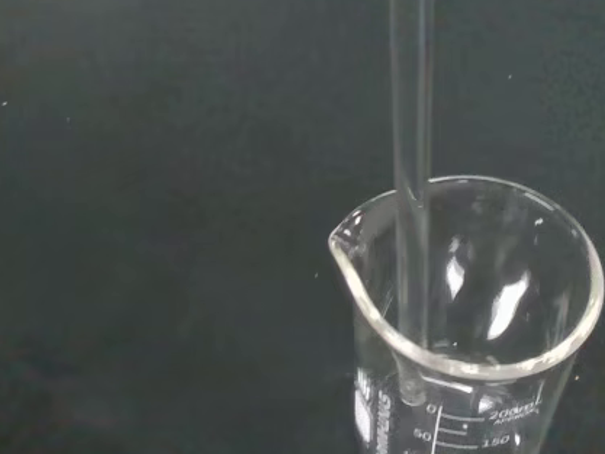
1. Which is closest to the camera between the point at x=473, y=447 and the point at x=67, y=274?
the point at x=473, y=447
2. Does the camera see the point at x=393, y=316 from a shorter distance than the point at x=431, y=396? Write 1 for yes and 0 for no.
0
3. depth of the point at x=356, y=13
46.9 cm
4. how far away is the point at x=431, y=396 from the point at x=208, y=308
13.4 cm
